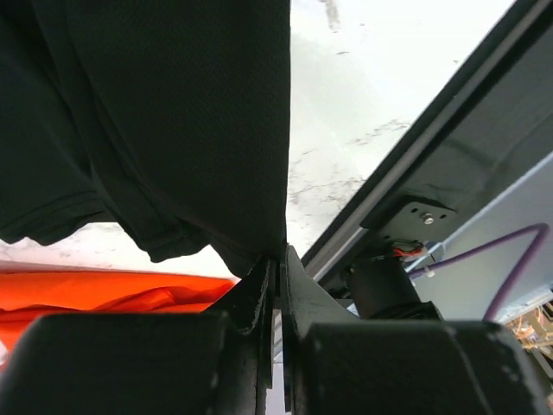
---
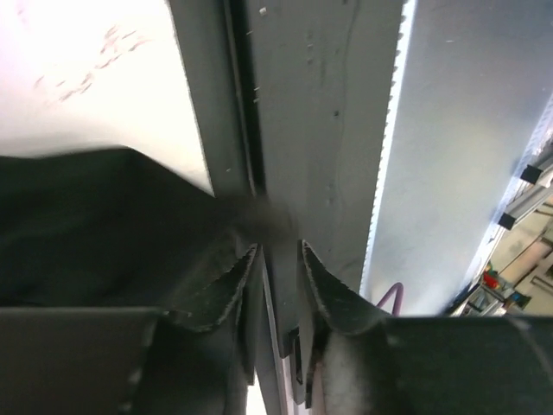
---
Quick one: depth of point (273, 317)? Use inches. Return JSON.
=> {"answer_in": 13.1}
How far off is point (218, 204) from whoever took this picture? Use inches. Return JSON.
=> {"answer_in": 8.4}
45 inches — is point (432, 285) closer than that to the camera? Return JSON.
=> {"answer": true}
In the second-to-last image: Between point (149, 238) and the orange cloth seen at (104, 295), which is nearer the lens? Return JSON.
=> {"answer": "point (149, 238)"}
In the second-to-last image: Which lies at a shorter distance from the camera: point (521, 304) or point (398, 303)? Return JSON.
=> {"answer": "point (398, 303)"}
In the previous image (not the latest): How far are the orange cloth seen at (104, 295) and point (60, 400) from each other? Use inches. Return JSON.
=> {"answer_in": 11.7}
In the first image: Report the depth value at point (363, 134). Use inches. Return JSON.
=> {"answer_in": 9.4}
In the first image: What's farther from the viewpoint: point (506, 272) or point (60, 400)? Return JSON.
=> {"answer": "point (506, 272)"}
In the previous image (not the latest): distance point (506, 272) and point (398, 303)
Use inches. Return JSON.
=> {"answer_in": 10.9}
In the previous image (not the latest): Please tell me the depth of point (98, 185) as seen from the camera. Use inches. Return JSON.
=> {"answer_in": 7.9}
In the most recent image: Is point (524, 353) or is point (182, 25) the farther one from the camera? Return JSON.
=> {"answer": "point (182, 25)"}
